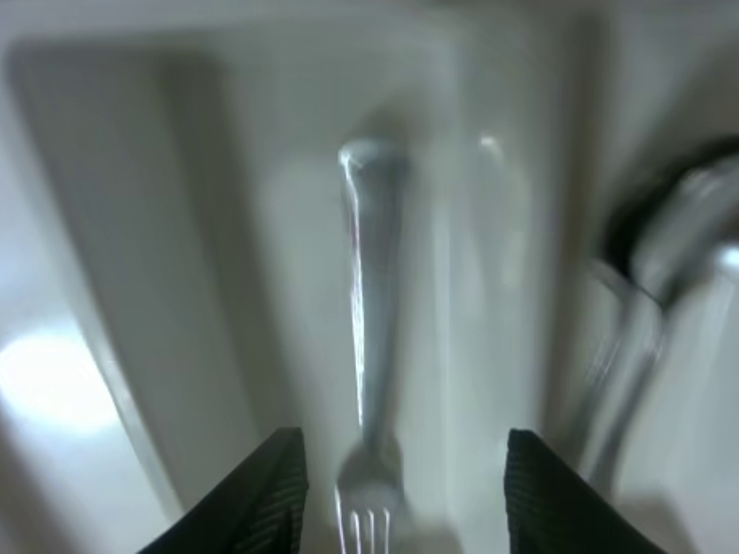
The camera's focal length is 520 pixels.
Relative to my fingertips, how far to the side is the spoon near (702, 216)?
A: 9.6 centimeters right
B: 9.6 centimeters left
A

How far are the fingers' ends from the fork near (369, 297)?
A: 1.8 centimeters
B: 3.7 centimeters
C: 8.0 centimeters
C

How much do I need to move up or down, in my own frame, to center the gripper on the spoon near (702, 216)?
1.6 centimeters up

